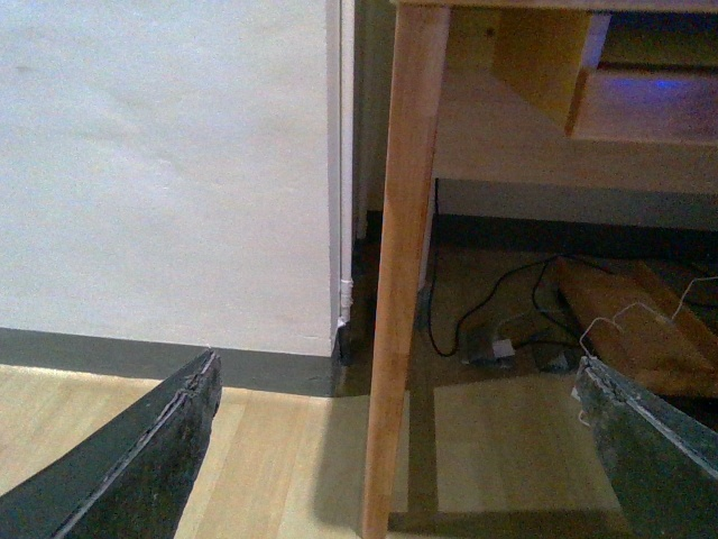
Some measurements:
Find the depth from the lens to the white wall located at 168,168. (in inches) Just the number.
28.0
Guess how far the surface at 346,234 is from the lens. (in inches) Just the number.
32.5
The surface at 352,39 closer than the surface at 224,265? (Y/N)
Y
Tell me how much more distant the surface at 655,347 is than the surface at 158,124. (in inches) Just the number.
15.7
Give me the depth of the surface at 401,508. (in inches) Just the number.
31.5
